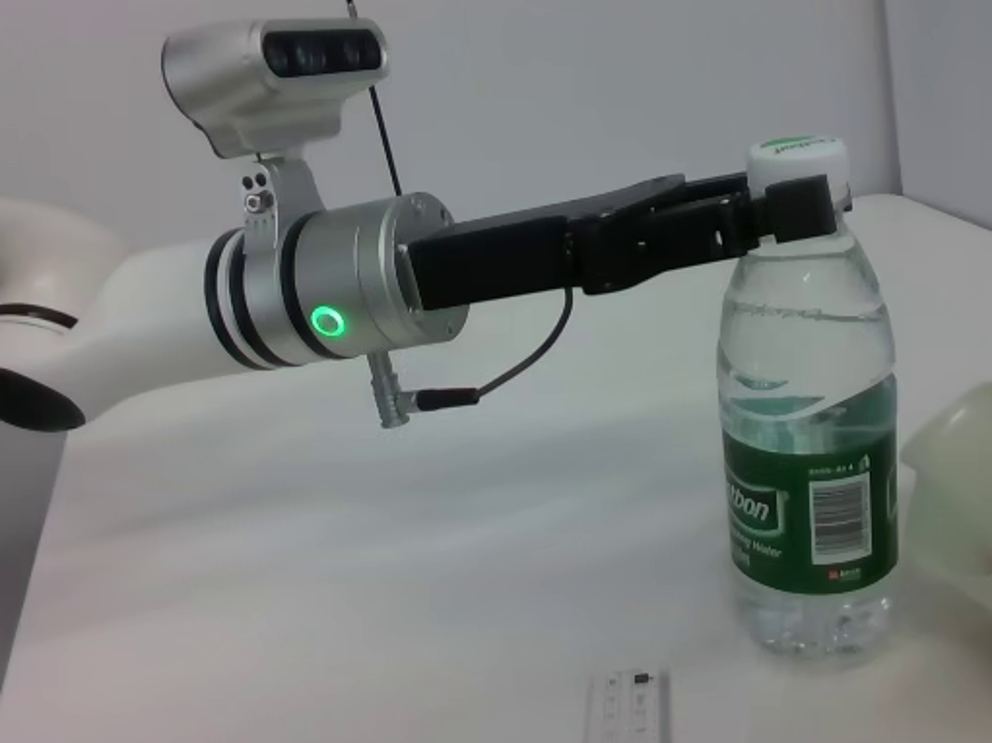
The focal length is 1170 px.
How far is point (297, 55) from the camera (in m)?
0.39
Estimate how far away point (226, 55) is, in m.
0.38
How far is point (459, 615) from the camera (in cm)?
48.3
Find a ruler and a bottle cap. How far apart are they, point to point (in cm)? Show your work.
Ruler: pixel (626, 724), depth: about 40.7 cm
Bottle cap: pixel (802, 156), depth: about 35.9 cm
Offset in the image plane: about 19.7 cm
Depth offset = 40.7 - 35.9 = 4.8 cm
Distance = sqrt(offset in the image plane^2 + depth offset^2) = sqrt(19.7^2 + 4.8^2) = 20.3 cm
